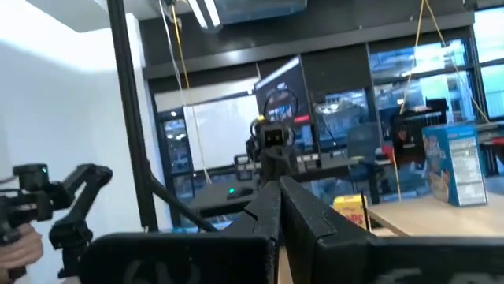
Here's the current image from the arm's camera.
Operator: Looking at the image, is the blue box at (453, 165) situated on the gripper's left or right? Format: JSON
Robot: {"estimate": "right"}
